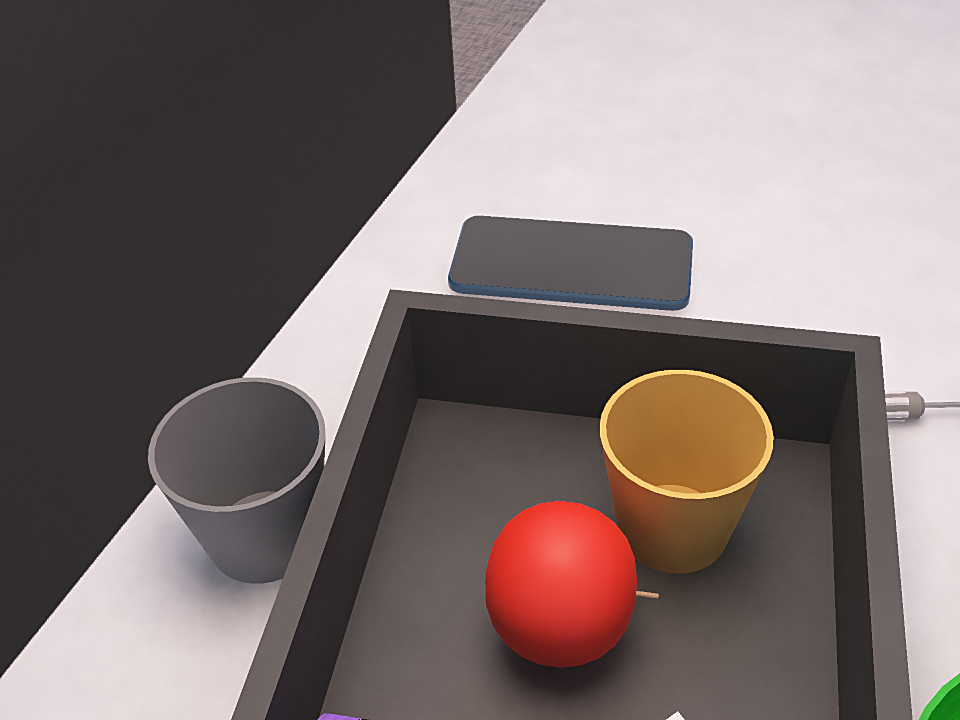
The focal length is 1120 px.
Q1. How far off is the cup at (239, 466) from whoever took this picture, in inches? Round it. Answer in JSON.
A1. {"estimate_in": 24}

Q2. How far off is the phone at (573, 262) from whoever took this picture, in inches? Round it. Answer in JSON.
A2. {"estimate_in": 29}

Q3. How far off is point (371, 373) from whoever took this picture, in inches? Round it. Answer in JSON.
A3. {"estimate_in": 23}

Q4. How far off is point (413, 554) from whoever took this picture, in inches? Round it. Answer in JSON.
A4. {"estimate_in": 23}

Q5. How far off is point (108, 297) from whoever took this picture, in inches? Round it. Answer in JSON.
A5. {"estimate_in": 38}

